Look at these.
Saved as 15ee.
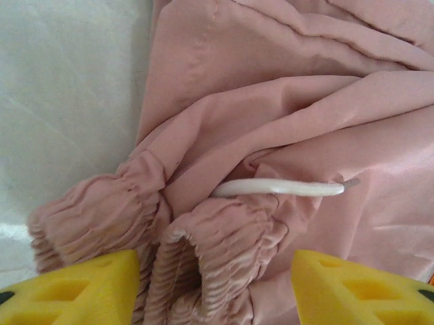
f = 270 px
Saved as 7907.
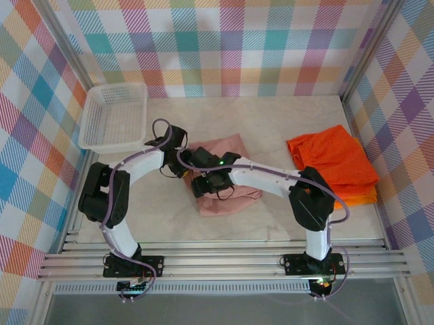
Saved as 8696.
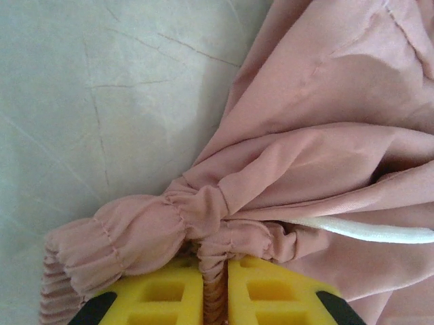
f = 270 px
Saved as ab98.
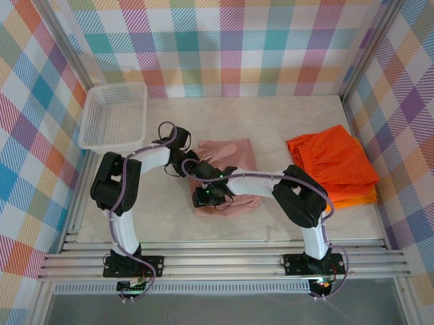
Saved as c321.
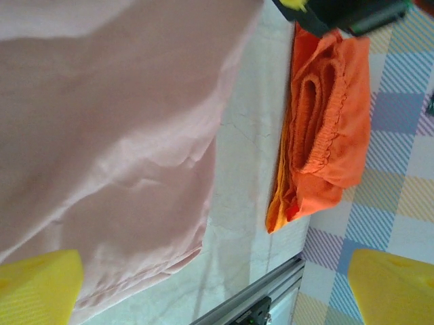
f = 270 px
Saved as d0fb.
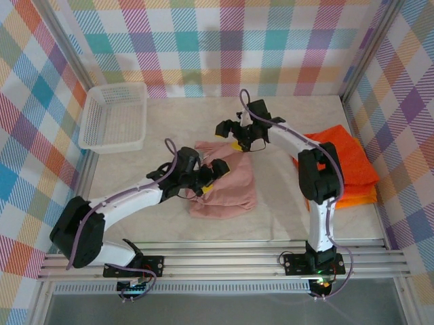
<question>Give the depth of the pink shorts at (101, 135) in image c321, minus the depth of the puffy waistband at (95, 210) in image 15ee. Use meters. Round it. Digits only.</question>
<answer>0.06</answer>
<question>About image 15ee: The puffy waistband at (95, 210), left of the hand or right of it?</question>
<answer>left</answer>
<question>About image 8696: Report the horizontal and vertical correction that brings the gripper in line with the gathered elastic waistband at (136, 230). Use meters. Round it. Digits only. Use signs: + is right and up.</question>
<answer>-0.02, 0.03</answer>
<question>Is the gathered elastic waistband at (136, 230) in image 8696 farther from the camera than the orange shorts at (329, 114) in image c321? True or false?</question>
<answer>false</answer>
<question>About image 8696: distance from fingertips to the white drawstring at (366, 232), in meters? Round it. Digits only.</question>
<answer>0.06</answer>
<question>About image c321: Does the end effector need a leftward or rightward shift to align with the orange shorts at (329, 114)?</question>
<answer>right</answer>
